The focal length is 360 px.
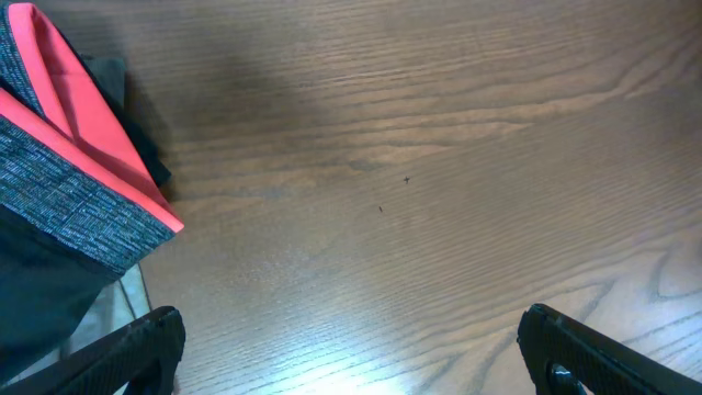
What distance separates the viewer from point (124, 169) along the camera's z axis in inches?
8.65

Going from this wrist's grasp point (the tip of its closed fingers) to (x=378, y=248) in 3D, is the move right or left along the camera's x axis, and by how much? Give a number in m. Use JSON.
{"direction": "right", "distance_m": 0.024}

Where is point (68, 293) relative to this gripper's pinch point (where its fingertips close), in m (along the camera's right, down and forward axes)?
(-0.150, 0.017, 0.092)

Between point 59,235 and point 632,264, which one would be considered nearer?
point 59,235

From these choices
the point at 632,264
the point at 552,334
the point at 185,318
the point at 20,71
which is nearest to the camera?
the point at 552,334

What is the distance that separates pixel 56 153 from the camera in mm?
187

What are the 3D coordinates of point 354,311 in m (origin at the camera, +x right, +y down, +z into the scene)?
(0.002, 0.095, 0.300)

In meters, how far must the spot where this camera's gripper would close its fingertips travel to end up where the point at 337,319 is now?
0.211

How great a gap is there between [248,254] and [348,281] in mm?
86

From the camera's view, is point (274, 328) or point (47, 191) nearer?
point (47, 191)

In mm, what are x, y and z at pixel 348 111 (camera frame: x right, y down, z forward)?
(-4, -80, 330)

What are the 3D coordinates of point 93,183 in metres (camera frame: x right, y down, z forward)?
(-0.143, -0.008, 0.194)

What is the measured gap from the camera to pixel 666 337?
37.1 centimetres

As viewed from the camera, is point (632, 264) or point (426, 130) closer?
point (426, 130)

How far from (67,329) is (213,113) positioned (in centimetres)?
18.3

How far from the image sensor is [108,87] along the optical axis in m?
0.276

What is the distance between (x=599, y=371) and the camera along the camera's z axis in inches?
2.62

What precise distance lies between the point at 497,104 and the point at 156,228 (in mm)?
334

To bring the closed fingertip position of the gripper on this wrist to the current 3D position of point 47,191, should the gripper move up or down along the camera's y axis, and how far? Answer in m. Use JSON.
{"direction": "up", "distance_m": 0.037}

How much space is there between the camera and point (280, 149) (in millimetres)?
308

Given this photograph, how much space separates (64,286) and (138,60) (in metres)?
0.194

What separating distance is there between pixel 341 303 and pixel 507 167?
215 mm

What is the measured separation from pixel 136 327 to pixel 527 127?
0.393m

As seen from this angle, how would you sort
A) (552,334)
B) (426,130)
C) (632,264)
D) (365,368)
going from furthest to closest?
(632,264)
(426,130)
(365,368)
(552,334)

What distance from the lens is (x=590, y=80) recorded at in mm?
411

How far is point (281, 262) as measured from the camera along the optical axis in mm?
293

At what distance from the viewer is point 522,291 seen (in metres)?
0.341
